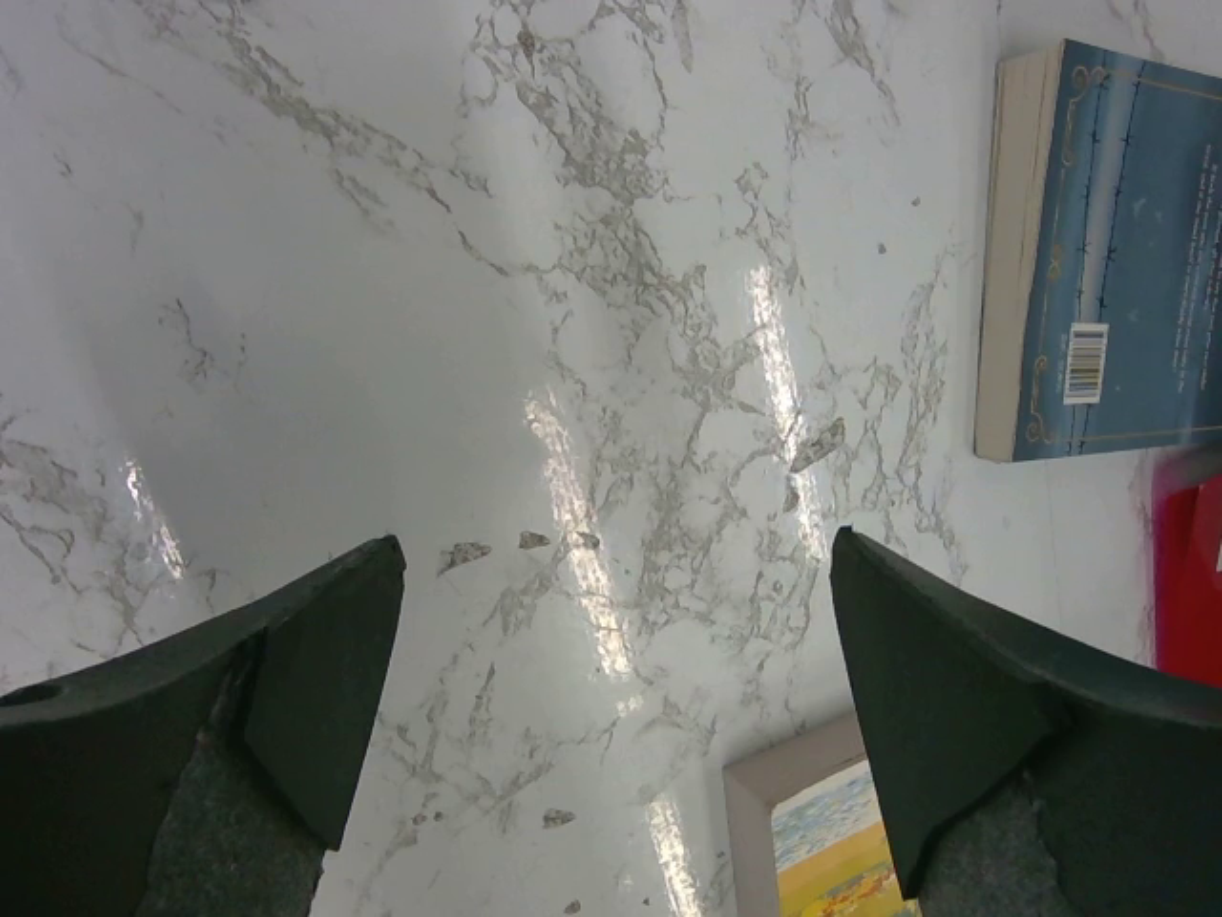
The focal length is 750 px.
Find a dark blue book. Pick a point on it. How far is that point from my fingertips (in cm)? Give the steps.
Where the fingertips would meet: pixel (613, 555), depth ~ 14.9 cm
Dark blue book: pixel (1100, 358), depth ~ 28.9 cm
Ahead = object depth - fingertip depth = 28.9 - 14.9 = 14.0 cm
Right of the fingertips ~ 18.8 cm
Down from the fingertips ~ -5.9 cm
Straight-line distance = sqrt(ahead**2 + right**2 + down**2) = sqrt(14.0**2 + 18.8**2 + (-5.9)**2) = 24.2 cm
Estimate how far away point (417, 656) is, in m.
0.207
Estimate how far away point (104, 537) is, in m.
0.171
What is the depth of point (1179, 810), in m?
0.056
